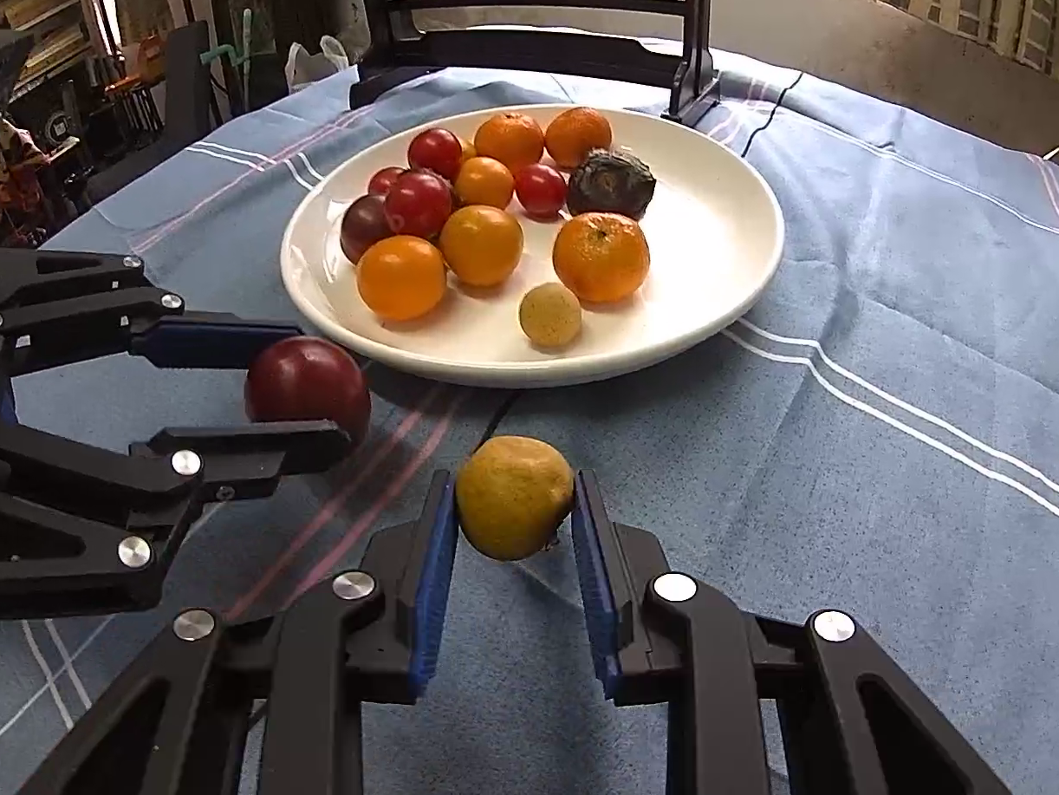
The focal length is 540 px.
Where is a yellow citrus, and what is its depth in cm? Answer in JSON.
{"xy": [514, 497], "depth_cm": 10.9}
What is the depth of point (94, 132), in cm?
283.9
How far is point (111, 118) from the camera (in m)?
2.912
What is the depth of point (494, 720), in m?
0.123
